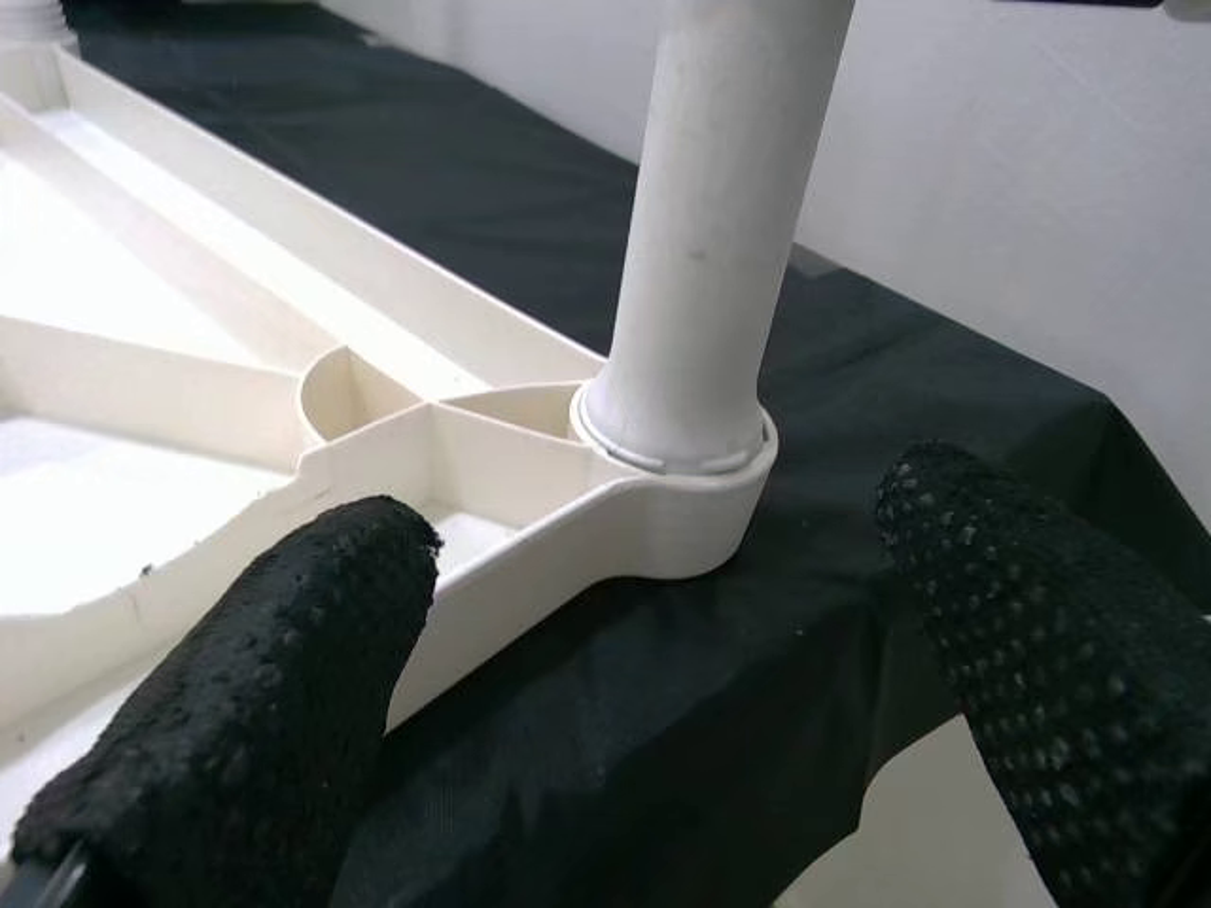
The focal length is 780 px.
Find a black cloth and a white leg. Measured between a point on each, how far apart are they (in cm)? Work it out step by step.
Black cloth: at (674, 742), depth ≈ 20.9 cm
White leg: at (746, 70), depth ≈ 17.4 cm
Gap across the image ≈ 16.5 cm
Depth gap = 20.9 - 17.4 = 3.5 cm
Total distance = √(gap across the image² + depth gap²) = √(16.5² + 3.5²) = 16.9 cm
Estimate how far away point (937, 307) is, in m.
0.483
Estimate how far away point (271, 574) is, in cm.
7.4
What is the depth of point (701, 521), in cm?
23.3
